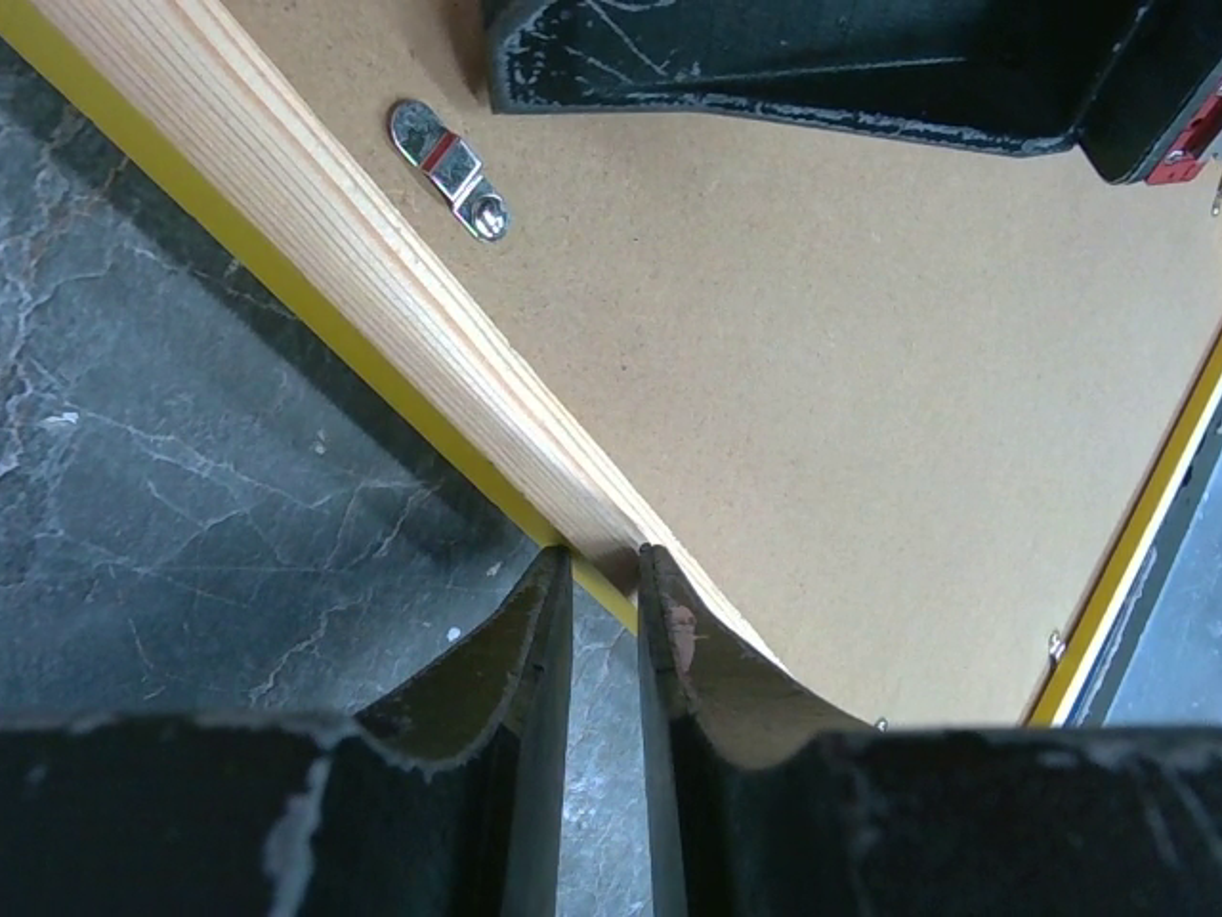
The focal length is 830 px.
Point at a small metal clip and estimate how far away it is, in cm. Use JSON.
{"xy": [434, 148], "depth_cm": 11.8}
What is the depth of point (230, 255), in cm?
11.1
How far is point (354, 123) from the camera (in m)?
0.111
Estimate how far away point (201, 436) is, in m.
0.114
